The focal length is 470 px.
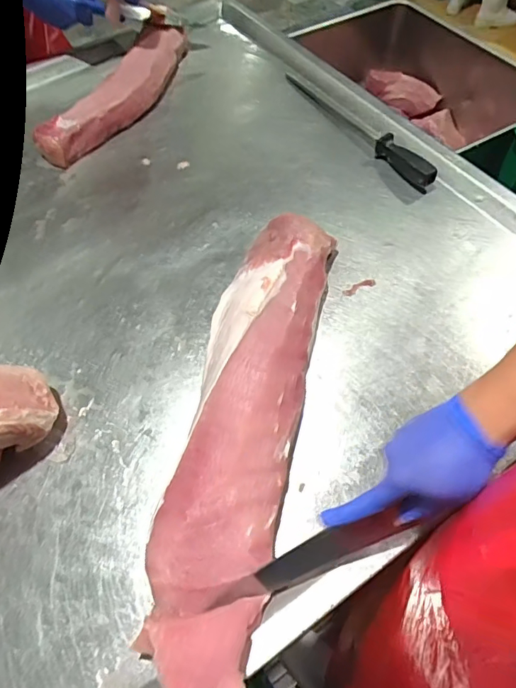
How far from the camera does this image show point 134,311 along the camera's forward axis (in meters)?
0.688

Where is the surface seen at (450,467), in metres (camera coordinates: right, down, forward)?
(0.159, 0.102, 0.387)

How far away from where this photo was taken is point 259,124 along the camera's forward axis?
89.3 cm

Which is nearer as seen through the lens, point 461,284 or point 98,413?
point 98,413

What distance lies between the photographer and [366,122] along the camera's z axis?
2.834ft

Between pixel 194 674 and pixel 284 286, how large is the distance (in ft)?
1.401

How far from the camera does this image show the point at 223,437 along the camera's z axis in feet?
1.717

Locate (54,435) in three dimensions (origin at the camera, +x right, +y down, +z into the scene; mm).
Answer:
(-259, 117, 596)

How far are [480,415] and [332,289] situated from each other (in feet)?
1.124

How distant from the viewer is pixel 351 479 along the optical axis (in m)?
0.539

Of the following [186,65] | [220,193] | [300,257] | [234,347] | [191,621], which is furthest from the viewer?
[186,65]

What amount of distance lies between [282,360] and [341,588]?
0.255 metres

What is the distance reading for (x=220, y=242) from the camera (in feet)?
2.466

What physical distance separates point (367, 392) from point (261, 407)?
147mm

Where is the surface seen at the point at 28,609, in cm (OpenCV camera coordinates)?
(-24.1, 27.9, 49.2)

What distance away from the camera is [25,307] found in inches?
27.11

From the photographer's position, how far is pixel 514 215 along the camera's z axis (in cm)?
71.6

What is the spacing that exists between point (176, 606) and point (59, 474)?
0.217 m

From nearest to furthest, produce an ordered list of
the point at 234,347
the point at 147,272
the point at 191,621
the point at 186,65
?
the point at 191,621
the point at 234,347
the point at 147,272
the point at 186,65

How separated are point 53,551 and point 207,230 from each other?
50.6 centimetres

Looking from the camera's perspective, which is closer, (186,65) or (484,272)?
(484,272)

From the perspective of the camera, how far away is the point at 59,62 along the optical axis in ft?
3.301

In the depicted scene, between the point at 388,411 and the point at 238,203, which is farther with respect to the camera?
the point at 238,203
